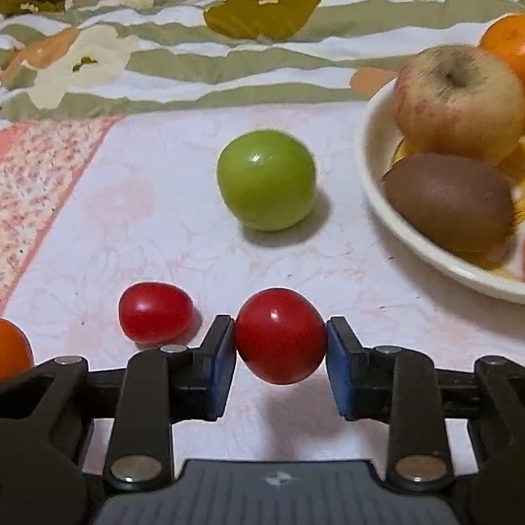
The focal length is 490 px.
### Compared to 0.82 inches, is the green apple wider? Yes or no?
yes

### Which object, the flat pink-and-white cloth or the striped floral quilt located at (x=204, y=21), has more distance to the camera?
the striped floral quilt

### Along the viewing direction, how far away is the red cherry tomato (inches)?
4.9 inches

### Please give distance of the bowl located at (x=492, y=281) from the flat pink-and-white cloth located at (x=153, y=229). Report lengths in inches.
7.5 inches

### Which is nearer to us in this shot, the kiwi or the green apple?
the kiwi

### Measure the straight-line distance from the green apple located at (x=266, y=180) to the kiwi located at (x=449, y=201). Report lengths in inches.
3.5 inches

